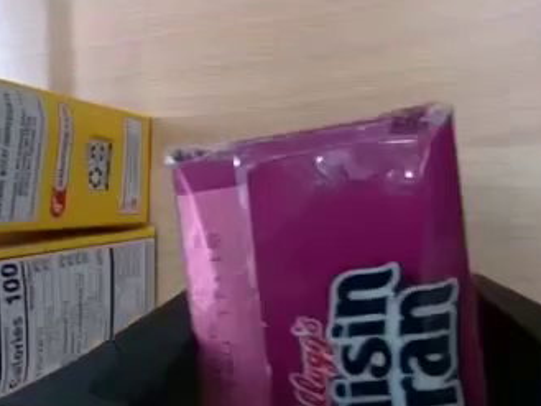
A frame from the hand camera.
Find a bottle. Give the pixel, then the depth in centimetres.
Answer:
I can't answer that: there isn't a bottle in the photo.
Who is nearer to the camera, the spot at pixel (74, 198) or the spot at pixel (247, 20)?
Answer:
The spot at pixel (74, 198).
